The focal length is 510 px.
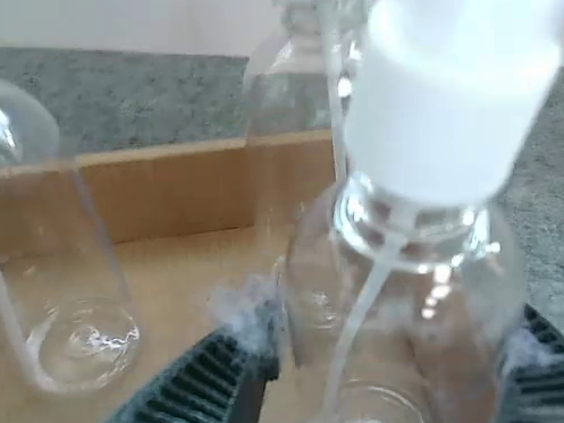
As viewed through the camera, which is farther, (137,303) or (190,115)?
(190,115)

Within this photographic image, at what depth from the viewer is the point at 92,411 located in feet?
0.522

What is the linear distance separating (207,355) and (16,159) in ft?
0.203

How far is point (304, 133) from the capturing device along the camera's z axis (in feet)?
0.417

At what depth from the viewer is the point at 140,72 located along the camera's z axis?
12.32 inches

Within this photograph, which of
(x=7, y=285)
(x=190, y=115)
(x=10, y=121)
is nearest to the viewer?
(x=10, y=121)

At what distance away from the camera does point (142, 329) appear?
0.588 ft

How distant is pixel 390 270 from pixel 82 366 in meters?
0.124

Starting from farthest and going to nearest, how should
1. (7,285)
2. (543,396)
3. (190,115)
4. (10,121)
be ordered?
1. (190,115)
2. (7,285)
3. (10,121)
4. (543,396)

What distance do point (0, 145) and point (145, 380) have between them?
87 millimetres

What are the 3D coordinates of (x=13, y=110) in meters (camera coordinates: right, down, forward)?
(-0.060, -0.022, 0.118)

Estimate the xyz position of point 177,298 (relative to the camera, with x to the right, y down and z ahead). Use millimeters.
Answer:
(-38, 32, 188)

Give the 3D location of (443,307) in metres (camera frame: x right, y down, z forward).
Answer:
(0.029, 0.017, 0.092)

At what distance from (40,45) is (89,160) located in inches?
7.74

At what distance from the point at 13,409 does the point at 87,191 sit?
7.5 centimetres

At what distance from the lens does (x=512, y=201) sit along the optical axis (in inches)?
8.60

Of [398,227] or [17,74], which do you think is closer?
[398,227]

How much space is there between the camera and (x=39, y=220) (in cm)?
13.5

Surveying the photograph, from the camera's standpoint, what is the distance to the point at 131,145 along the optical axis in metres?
0.261

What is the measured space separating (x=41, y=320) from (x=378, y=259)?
0.441ft

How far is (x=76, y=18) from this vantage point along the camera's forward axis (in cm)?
32.1

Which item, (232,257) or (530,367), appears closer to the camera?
(530,367)

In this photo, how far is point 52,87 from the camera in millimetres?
303
